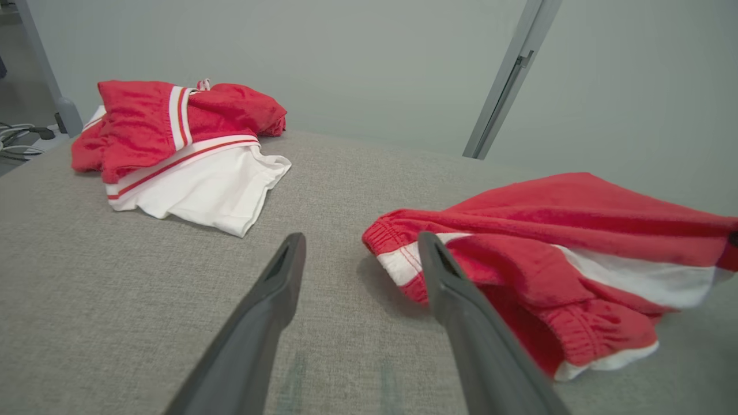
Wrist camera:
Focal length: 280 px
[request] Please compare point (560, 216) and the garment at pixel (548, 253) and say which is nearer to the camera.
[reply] The garment at pixel (548, 253).
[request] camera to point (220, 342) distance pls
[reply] 6.4 cm.
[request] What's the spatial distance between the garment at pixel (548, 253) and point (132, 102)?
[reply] 34.2 cm.
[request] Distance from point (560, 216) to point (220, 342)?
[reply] 21.5 cm.
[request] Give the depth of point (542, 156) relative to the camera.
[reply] 74.9 cm.
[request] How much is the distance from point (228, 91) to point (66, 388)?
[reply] 30.2 cm.
